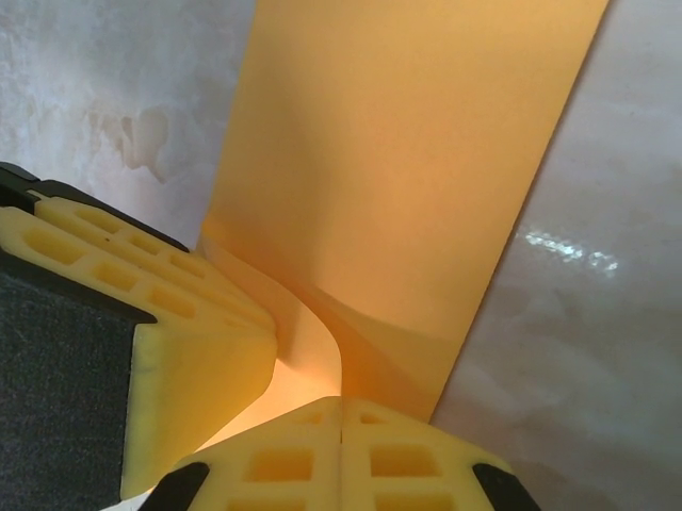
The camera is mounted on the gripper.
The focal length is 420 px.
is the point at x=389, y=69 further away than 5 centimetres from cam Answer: yes
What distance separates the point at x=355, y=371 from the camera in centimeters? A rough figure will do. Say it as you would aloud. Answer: ten centimetres
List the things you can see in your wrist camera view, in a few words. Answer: Yellow and black gripper fingers, an orange sheet, a glossy pale marbled surface
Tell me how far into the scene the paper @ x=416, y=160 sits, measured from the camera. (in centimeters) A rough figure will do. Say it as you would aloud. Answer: nine centimetres
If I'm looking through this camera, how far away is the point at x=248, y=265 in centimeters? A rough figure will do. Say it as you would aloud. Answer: twelve centimetres
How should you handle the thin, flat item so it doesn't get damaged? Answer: Grip it gently near an edge and move it slowly so it doesn't crease or tear.
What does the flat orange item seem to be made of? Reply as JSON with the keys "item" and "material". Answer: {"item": "flat orange sheet", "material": "paper or thin card"}
